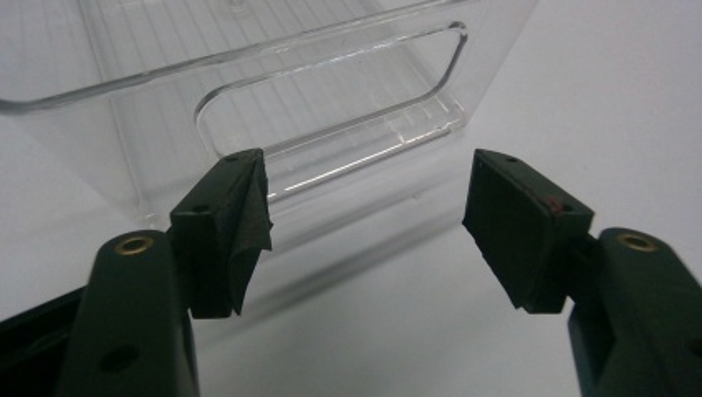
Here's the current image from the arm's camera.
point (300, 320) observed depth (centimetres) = 13.5
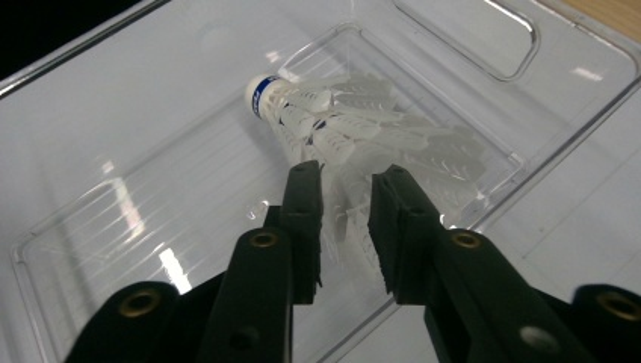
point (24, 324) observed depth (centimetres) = 17.2
